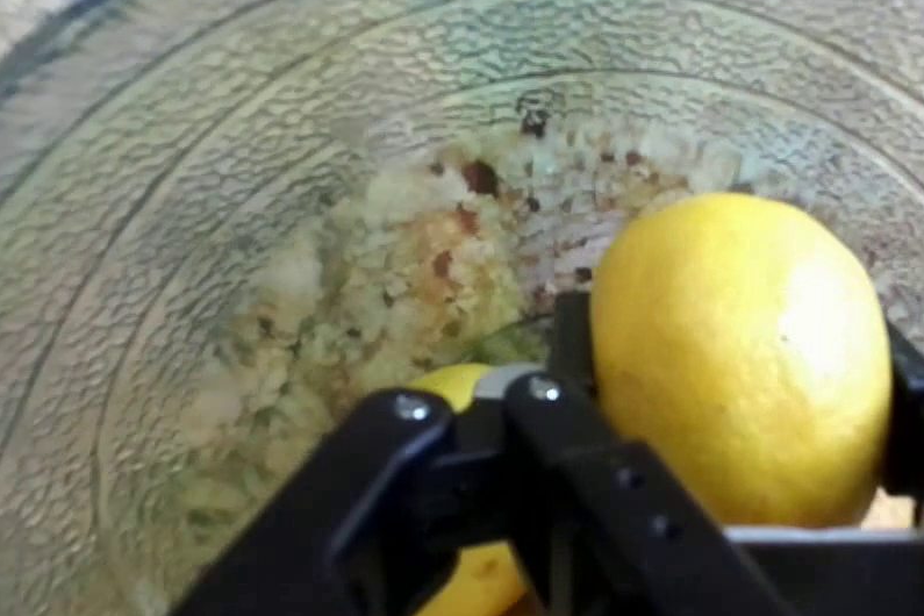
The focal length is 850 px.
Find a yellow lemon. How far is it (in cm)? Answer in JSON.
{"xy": [740, 358], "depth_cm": 12.7}
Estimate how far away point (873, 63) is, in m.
0.17
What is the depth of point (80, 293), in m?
0.17
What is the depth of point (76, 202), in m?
0.15
